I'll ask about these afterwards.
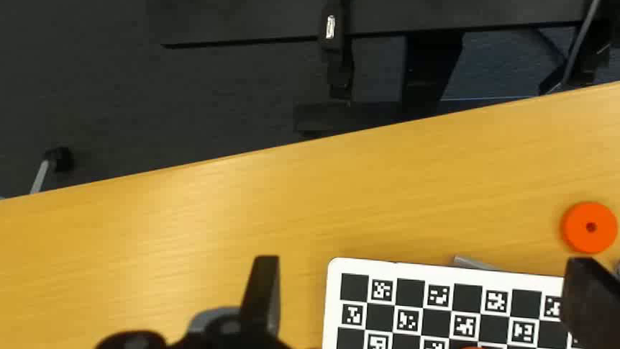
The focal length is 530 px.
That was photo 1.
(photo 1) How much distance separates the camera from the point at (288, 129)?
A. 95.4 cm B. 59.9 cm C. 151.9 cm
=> C.
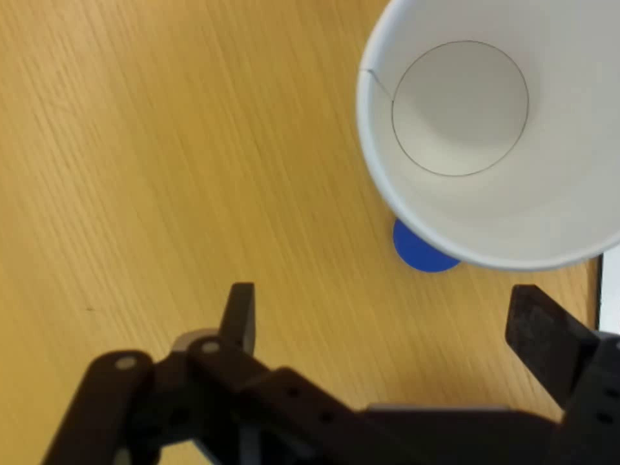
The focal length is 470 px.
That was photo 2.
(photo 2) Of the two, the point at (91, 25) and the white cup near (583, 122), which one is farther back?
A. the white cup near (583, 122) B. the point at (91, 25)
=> B.
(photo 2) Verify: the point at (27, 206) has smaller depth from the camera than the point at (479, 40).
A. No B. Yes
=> A.
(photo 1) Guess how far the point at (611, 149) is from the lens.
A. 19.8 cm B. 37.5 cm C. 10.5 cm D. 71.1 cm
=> B.
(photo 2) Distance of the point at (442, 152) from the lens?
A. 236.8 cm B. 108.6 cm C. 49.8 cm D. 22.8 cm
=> D.
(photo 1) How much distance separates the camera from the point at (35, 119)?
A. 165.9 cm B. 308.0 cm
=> A.
